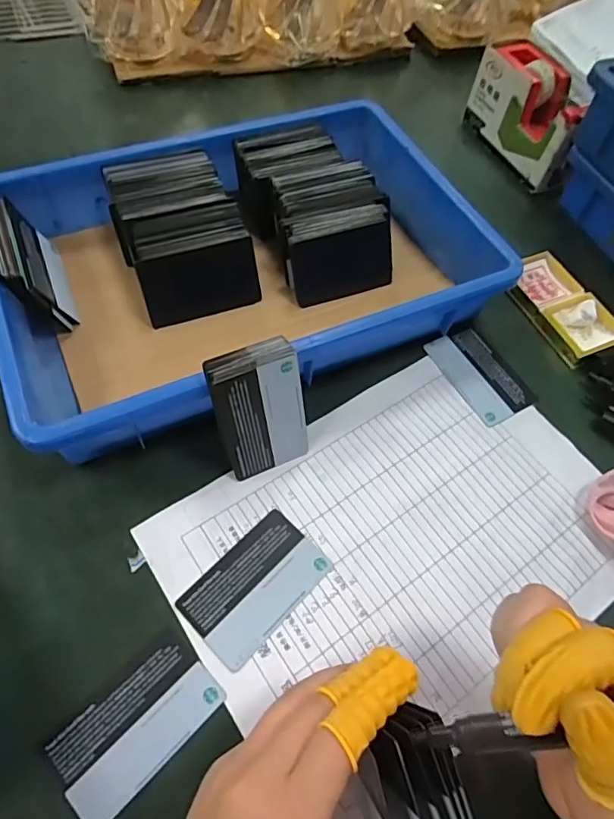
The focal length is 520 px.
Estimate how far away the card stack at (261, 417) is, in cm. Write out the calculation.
Edges: (245, 347), (279, 465)
True size ≈ 7.9 cm
Size in the image = √((279 - 245)² + (465 - 347)²) = 123 px
Distance = focal length × true size / size in the image = 520 × 7.9 / 123 = 33.4 cm
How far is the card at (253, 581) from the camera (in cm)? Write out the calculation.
Edges: (310, 540), (206, 645)
True size ≈ 9.0 cm
Size in the image = √((310 - 206)² + (645 - 540)²) = 148 px
Distance = focal length × true size / size in the image = 520 × 9.0 / 148 = 31.6 cm
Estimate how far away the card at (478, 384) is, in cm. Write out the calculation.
Edges: (444, 336), (512, 416)
True size ≈ 8.3 cm
Size in the image = √((512 - 444)² + (416 - 336)²) = 105 px
Distance = focal length × true size / size in the image = 520 × 8.3 / 105 = 41.1 cm
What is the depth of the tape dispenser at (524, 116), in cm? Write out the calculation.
Edges: (481, 58), (568, 150)
True size ≈ 13.0 cm
Size in the image = √((568 - 481)² + (150 - 58)²) = 127 px
Distance = focal length × true size / size in the image = 520 × 13.0 / 127 = 53.2 cm
